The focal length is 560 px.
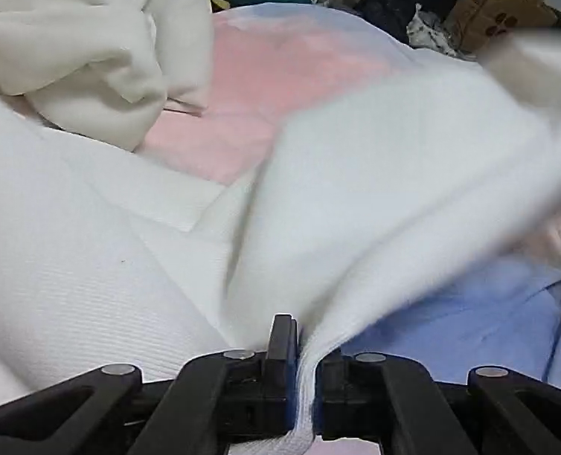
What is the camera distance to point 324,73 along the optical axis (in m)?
0.489

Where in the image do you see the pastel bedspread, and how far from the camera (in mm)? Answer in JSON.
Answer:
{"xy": [299, 60], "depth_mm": 493}

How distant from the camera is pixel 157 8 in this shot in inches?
14.25

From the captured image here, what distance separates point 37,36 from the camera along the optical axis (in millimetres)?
304

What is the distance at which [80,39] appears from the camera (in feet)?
1.027

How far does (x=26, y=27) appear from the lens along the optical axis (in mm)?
302

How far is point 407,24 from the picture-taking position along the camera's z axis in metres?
1.373

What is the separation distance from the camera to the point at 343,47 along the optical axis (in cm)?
53.7
